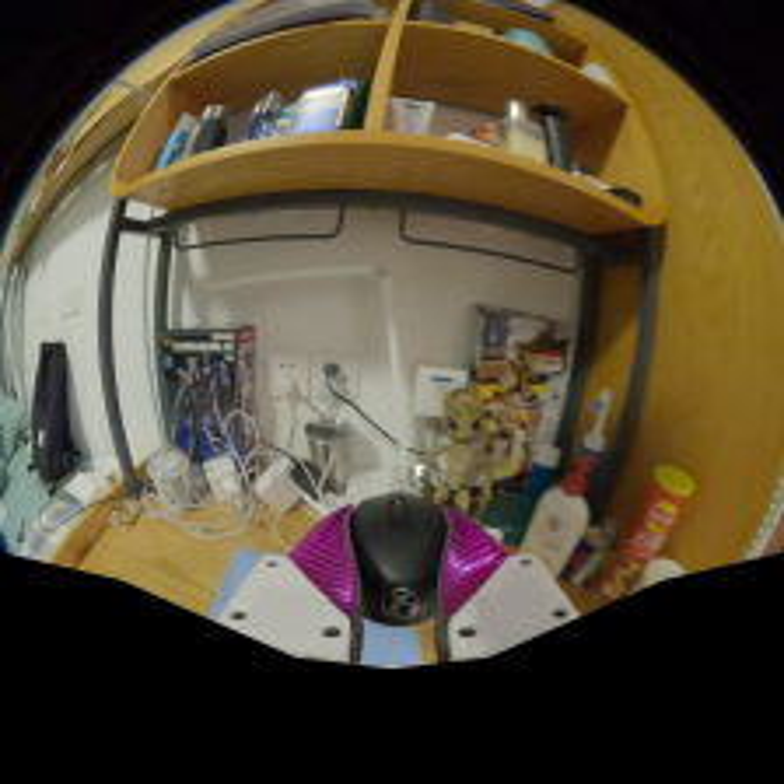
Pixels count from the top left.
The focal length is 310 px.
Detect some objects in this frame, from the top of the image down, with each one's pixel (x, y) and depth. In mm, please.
blue model kit box: [208, 372], 491 mm
wooden figurine: [463, 407], 472 mm
white power adapter: [222, 477], 479 mm
white power adapter: [278, 488], 467 mm
blue book: [383, 645], 261 mm

